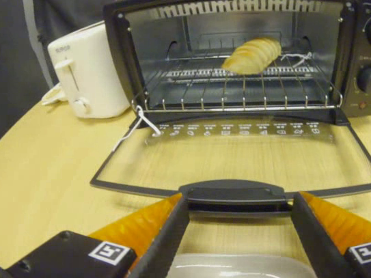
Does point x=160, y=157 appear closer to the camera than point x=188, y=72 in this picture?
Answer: yes
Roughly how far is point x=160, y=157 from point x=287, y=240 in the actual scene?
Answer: Approximately 170 millimeters.
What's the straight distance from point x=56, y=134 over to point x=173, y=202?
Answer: Looks like 315 millimeters.
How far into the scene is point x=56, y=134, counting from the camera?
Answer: 358 millimeters, roughly.
